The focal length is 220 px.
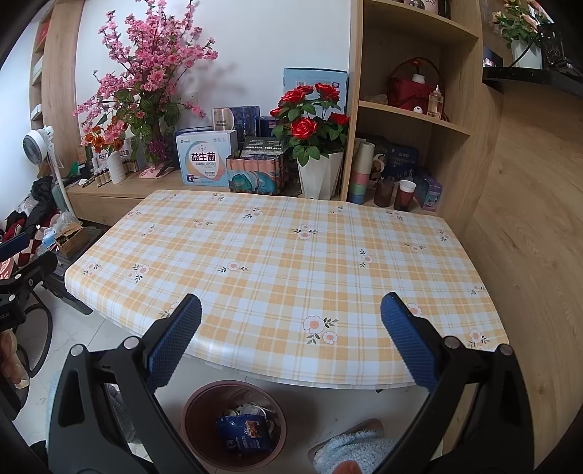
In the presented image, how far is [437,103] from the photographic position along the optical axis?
56.3 cm

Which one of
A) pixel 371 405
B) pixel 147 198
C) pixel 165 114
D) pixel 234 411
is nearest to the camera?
pixel 234 411

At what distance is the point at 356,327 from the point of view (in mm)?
378

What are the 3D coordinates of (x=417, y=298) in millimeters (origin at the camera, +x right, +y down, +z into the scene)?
(277, 142, 429)

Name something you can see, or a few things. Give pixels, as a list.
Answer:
- blue slipper [350, 449]
- blue snack bag [244, 432]

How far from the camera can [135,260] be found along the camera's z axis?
0.492 meters

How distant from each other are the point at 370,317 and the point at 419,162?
0.870 m

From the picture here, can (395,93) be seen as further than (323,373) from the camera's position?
Yes

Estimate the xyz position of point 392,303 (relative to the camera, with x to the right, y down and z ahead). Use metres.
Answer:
(0.050, 0.035, 0.100)

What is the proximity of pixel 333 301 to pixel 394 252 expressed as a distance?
9.53 inches

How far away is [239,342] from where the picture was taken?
1.144ft

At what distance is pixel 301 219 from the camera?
674 mm

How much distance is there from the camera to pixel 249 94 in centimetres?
93.1

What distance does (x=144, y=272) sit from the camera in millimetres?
462

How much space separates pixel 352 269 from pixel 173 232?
0.505 m

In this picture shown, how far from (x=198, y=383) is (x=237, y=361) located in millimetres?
547

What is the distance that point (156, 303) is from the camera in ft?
1.296

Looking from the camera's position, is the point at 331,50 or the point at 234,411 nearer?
the point at 234,411
